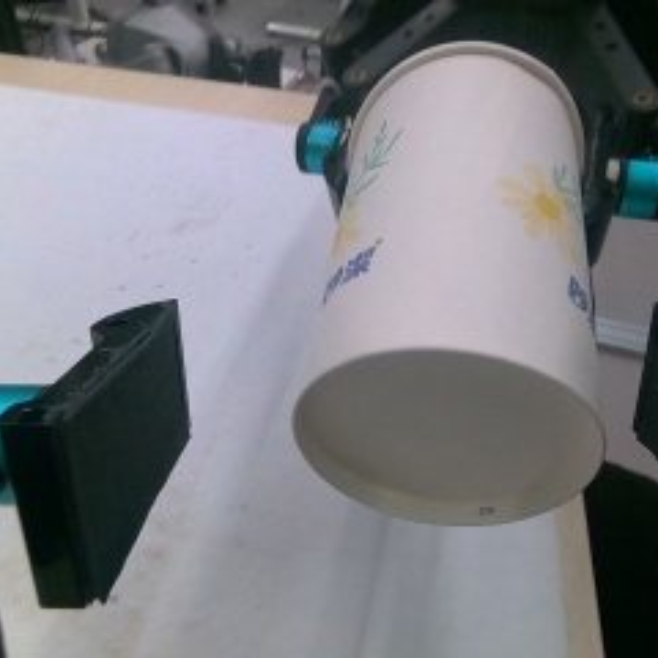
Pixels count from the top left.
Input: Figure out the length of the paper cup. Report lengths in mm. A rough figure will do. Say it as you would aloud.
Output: One hundred ten millimetres
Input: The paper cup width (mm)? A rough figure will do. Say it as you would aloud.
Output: Forty-nine millimetres
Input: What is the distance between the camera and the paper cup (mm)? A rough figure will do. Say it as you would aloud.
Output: One hundred two millimetres
